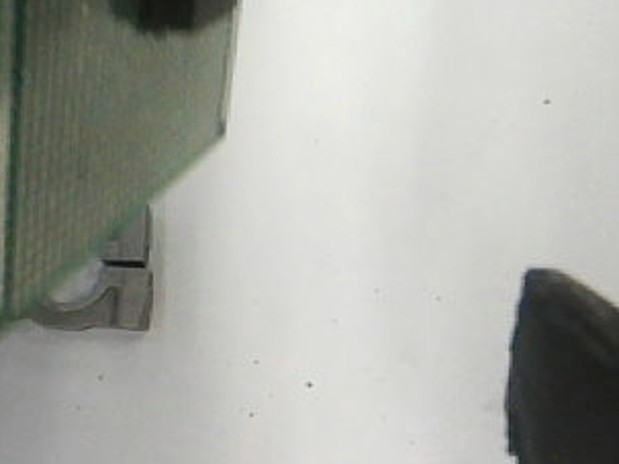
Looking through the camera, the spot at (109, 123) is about one hundred thirty-two millimetres away.
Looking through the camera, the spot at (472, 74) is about three hundred forty-one millimetres away.
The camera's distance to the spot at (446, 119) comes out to three hundred thirty-eight millimetres.
